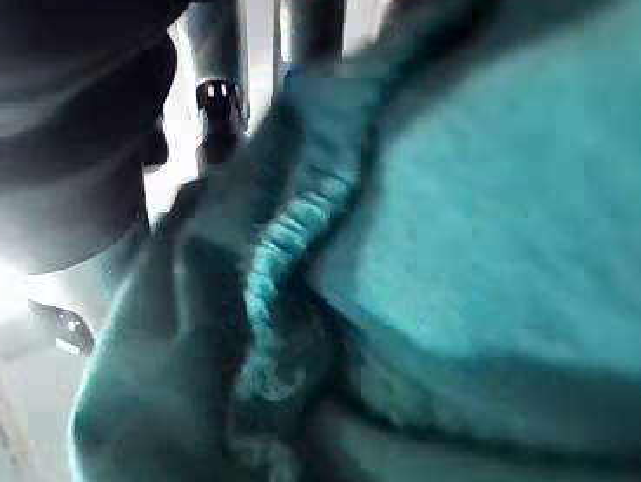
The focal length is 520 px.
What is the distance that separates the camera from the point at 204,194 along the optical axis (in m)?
0.07

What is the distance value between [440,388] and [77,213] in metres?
0.06

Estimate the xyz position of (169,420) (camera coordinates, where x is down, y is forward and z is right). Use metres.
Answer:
(0.025, 0.072, -0.021)

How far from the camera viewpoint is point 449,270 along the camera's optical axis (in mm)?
66

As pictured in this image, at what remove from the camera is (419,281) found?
67 millimetres

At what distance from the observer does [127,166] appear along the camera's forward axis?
70 millimetres

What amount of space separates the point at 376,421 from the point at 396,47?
2.16 inches

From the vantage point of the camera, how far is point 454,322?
0.210 feet

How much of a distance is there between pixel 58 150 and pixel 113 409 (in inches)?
1.48

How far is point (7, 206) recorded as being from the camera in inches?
2.92

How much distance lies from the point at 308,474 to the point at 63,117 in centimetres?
5.6

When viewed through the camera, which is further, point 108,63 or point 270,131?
point 270,131

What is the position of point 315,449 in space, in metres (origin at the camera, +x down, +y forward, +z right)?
(0.026, 0.069, -0.001)

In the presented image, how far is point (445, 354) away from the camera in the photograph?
6.4 cm

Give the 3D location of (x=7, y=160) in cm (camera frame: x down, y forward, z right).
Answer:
(-1.2, 7.0, -4.6)

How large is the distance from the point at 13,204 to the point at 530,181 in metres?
0.07

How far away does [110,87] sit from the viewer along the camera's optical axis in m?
0.07

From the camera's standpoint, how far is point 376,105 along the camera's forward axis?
2.98 inches

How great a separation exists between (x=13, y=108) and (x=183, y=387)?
0.146ft
